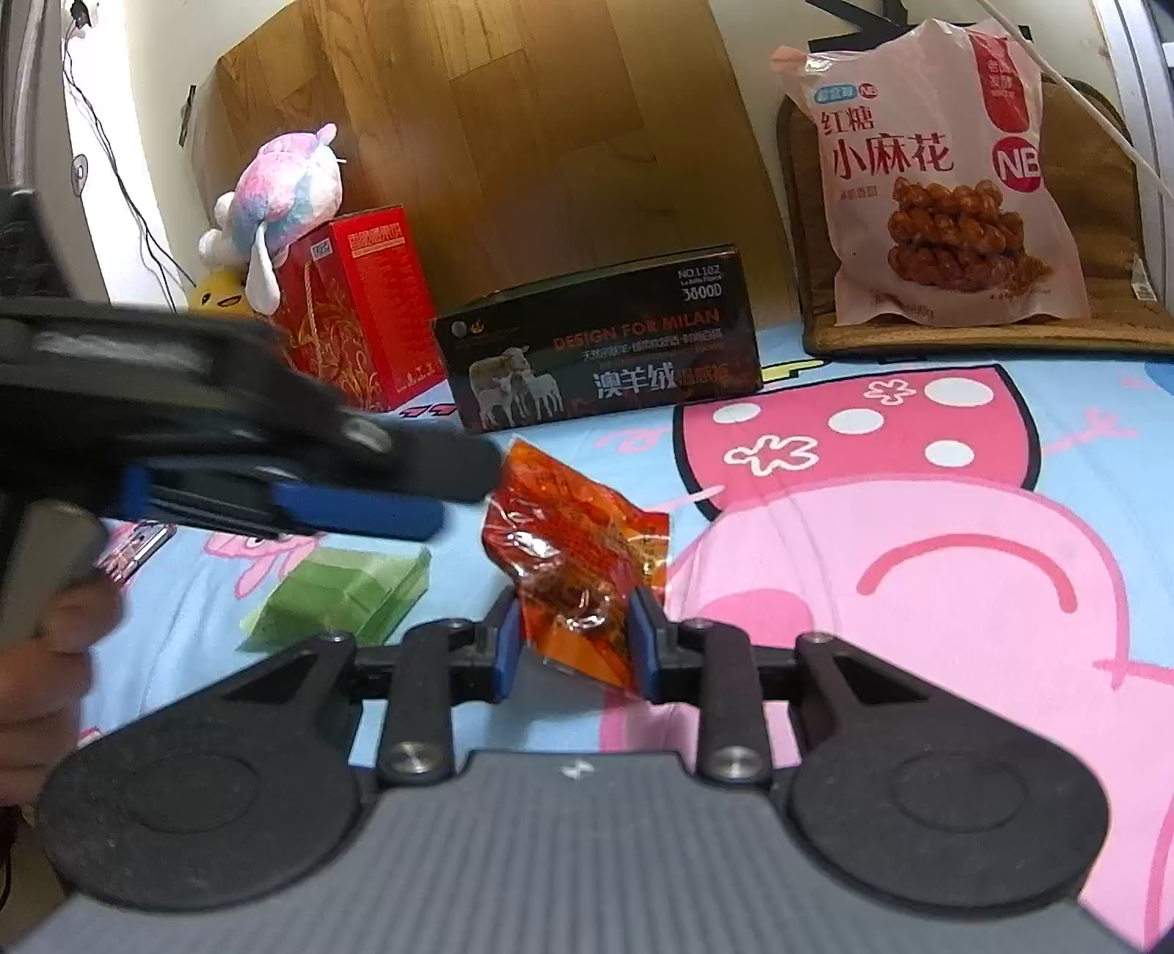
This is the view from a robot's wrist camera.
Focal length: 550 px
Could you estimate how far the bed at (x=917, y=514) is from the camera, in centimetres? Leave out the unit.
17.1
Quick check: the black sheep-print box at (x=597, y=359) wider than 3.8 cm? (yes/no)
yes
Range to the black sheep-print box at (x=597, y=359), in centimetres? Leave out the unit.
32.7
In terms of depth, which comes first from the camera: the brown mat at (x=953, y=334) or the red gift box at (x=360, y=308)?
brown mat
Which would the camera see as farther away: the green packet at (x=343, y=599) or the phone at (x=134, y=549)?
phone
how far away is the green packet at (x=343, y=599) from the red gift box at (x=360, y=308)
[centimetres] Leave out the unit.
35.9
